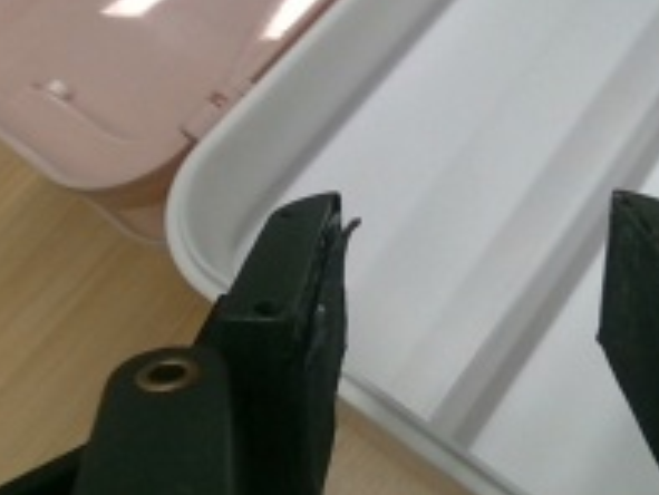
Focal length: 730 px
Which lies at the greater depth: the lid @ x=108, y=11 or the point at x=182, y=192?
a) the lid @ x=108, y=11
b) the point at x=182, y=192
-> a)
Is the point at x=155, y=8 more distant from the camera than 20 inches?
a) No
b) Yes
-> a)
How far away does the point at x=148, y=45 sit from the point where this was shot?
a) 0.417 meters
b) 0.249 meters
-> b)
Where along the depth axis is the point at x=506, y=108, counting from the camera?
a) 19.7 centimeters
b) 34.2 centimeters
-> a)
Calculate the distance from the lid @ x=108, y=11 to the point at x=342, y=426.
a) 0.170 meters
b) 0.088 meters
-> a)
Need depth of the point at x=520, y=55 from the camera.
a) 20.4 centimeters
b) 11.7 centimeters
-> a)
